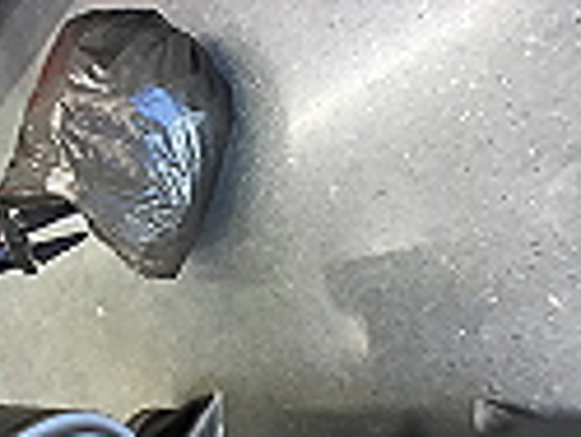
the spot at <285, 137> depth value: 22.3 in
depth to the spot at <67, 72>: 19.7 in
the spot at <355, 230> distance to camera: 20.4 in
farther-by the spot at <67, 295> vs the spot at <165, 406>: 7.4 in
